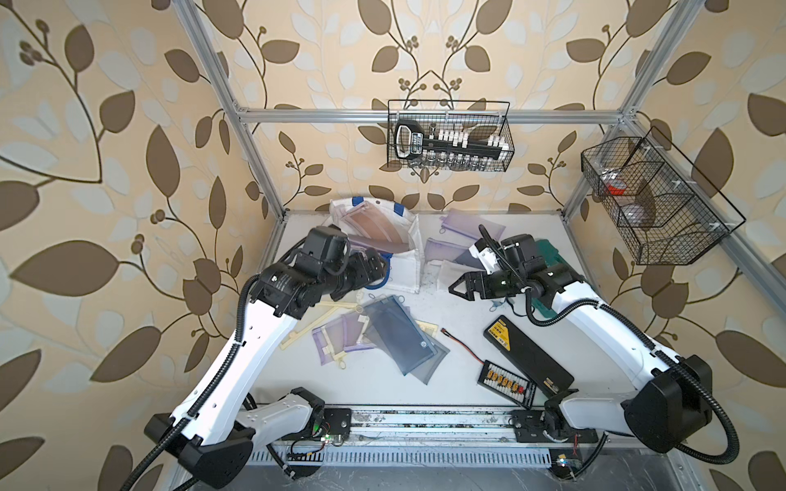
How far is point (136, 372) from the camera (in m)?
0.624
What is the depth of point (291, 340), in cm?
89.9
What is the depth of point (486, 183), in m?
1.164
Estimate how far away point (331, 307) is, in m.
0.962
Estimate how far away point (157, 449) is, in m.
0.355
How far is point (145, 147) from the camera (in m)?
0.639
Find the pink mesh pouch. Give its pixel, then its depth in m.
(364, 214), 0.966 m
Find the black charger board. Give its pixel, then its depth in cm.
(520, 389), 79.5 cm
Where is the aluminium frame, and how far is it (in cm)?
(623, 125), 92.8 cm
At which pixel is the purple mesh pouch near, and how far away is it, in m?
(435, 248), 1.135 m
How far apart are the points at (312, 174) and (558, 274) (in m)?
0.904
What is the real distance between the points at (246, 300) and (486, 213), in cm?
102.1
